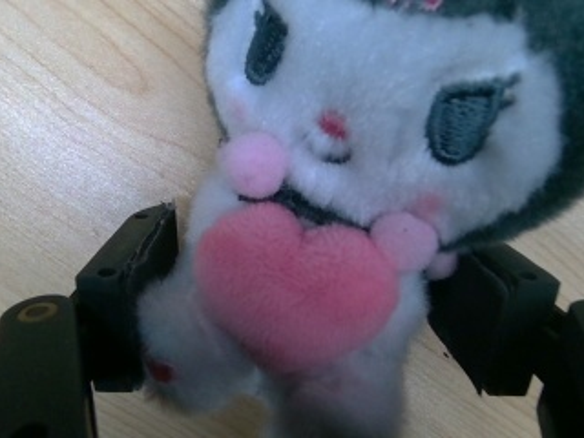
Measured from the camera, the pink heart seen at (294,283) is 2.3 in away.
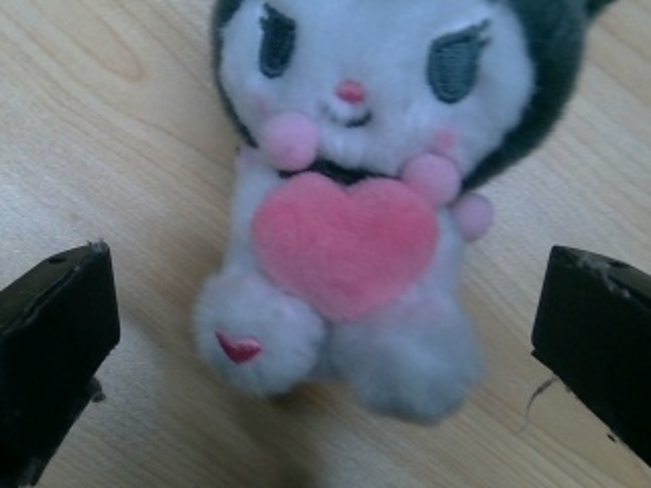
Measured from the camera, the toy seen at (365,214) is 2.9 in away.
